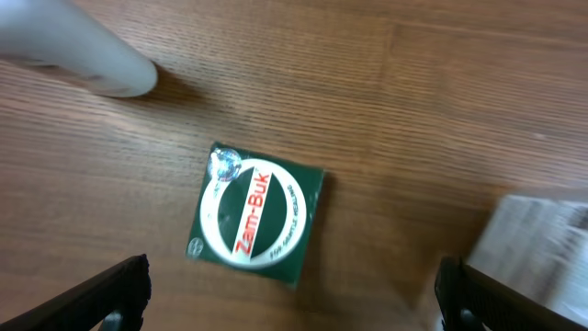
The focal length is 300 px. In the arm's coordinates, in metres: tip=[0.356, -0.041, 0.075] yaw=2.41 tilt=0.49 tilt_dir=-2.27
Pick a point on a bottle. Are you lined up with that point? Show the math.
Bottle: at (56, 41)
Going straight down, the gripper lands at: (294, 235)
Gap right in the picture: about -0.088 m
Gap up in the picture: about 0.080 m
Picture right, in the arm's axes = (cos(yaw), sin(yaw)) = (cos(2.41), sin(2.41)) = (-0.744, 0.668)
Picture up, in the arm's axes = (-sin(yaw), cos(yaw)) = (-0.668, -0.744)
Move = gap right * picture right + gap up * picture up = -0.088 * (-0.744, 0.668) + 0.080 * (-0.668, -0.744) = (0.012, -0.118) m
Goal = tip + move = (0.356, -0.041) + (0.012, -0.118) = (0.368, -0.159) m
Distance to move = sqrt(0.012^2 + (-0.118)^2) = 0.119 m
Lined up (within 0.02 m)? 0.119 >= 0.02, so no
